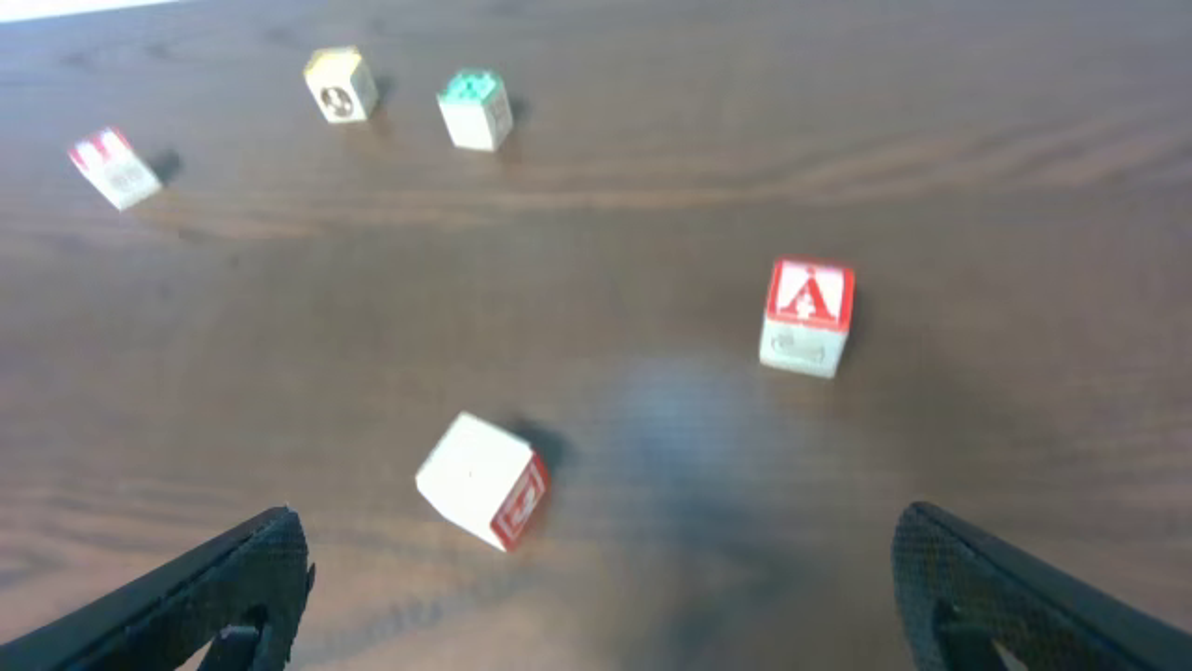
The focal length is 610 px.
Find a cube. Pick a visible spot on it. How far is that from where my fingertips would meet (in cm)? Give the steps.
Where the fingertips would meet: pixel (589, 554), depth ≈ 9.5 cm
Cube: pixel (809, 304), depth ≈ 22.4 cm
Ahead = object depth - fingertip depth = 22.4 - 9.5 = 12.9 cm
Right of the fingertips ≈ 8.1 cm
Down from the fingertips ≈ -4.5 cm
Distance = sqrt(ahead^2 + right^2 + down^2) = sqrt(12.9^2 + 8.1^2 + (-4.5)^2) = 15.9 cm
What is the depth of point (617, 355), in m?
0.259
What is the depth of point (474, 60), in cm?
42.7
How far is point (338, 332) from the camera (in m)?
0.289
